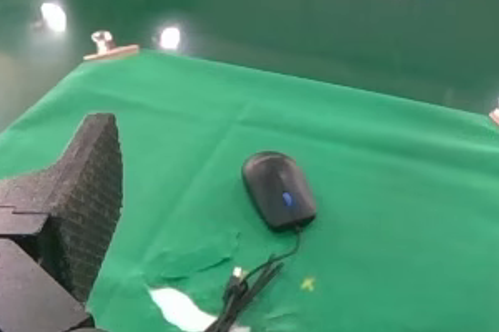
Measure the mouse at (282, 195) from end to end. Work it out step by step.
Real span ≈ 8.7 cm
Endpoints: (261, 153), (298, 227)
Span in the image = √((298 − 261)² + (227 − 153)²) = 83 px
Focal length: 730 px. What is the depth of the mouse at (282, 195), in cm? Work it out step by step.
Depth = focal length × real span / span in the image = 730 × 8.7 / 83 = 76.5 cm
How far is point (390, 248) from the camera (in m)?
0.703
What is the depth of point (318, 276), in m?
0.672
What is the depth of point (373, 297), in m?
0.651
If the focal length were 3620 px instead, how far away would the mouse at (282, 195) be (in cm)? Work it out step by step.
Depth = focal length × real span / span in the image = 3620 × 8.7 / 83 = 379.4 cm
